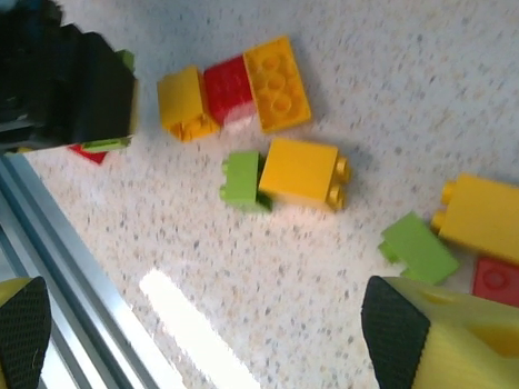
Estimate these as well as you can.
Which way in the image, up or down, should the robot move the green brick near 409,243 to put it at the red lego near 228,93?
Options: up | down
up

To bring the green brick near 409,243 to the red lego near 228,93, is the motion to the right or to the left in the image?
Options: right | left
left

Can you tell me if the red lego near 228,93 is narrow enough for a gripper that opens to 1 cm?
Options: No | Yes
No

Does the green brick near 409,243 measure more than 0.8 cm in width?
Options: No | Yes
Yes

